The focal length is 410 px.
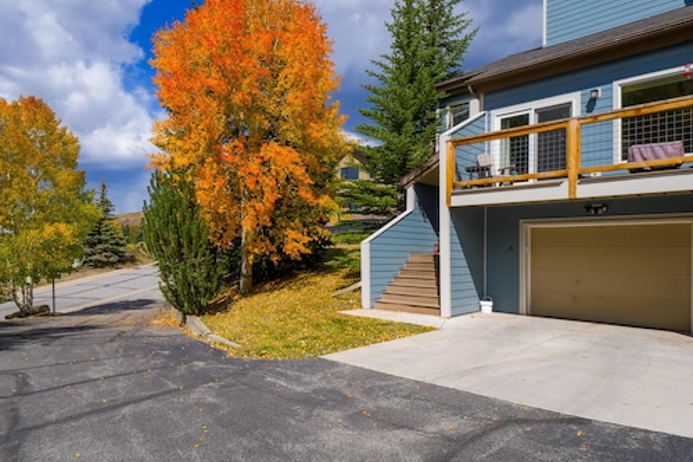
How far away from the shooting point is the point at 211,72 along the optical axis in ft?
43.2

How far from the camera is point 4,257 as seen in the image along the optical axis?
47.3 ft

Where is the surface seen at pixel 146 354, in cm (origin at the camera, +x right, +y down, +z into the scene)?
(-352, 217, 710)

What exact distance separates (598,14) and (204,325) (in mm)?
13663

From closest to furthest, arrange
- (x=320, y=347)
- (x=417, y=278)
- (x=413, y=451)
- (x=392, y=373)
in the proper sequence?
(x=413, y=451)
(x=392, y=373)
(x=320, y=347)
(x=417, y=278)

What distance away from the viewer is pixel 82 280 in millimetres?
34636

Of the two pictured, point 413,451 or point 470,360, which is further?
point 470,360

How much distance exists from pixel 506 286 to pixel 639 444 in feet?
24.5

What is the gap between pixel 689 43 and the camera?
8835 mm

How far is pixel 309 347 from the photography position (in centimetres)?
741

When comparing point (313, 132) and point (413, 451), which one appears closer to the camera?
point (413, 451)

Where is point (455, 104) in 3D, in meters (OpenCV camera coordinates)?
(3.65, -4.23, 14.22)

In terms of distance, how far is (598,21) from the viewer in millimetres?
11995

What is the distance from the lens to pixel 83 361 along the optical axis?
6566mm

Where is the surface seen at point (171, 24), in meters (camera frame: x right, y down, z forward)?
(-5.84, -6.84, 13.91)

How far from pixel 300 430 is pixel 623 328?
8.25m

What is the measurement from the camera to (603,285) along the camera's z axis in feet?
31.9

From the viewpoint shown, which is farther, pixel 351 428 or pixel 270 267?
pixel 270 267

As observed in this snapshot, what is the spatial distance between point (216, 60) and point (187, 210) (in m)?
4.82

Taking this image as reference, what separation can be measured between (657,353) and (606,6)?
9.89 metres

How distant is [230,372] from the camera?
5919mm

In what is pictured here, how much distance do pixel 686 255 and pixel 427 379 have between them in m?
6.90

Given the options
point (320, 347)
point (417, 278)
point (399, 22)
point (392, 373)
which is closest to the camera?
point (392, 373)
